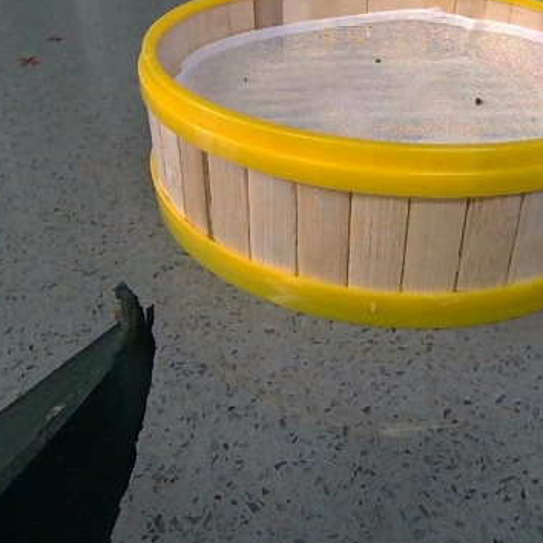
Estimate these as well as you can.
Test item: indicate whether the steamer basket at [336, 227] is located left or right of the gripper.
left
How far ahead of the fingertips, along the approach axis, is the steamer basket, in centimetres?
roughly 8.5 cm
